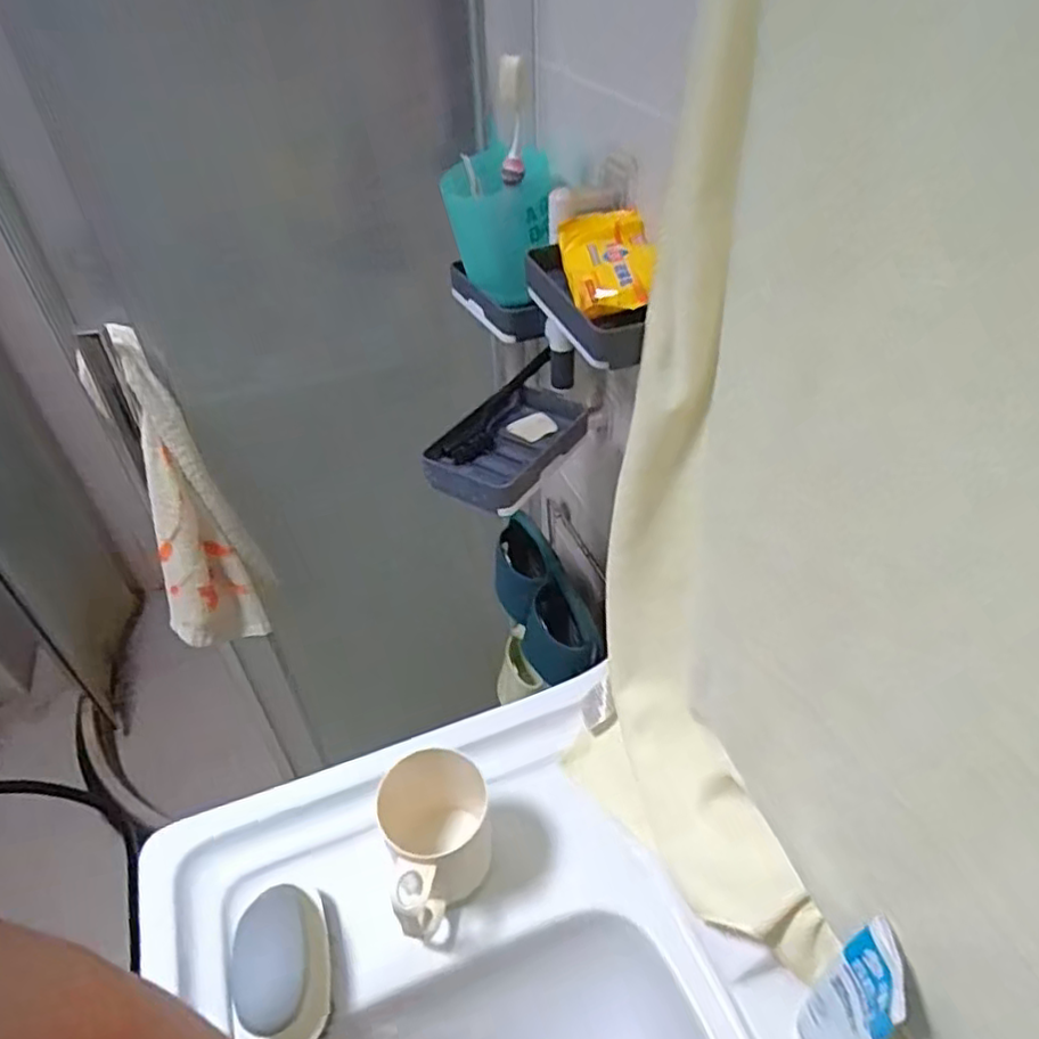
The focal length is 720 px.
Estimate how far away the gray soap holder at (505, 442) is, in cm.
59.7
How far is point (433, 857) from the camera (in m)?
0.510
